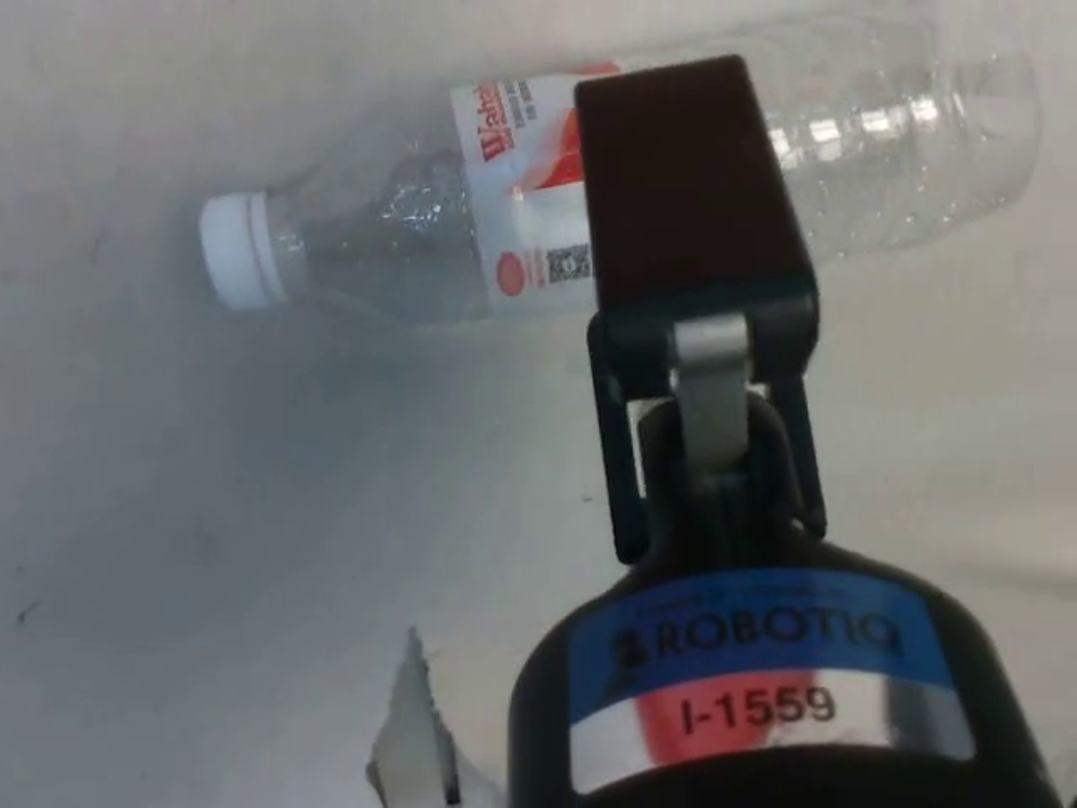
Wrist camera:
I need the width of the white cap. I need it in millimeters. 18 mm
Distance of the white cap from the lens (millimeters)? I'd say 272 mm.
So how long's the white cap (millimeters)? around 30 mm
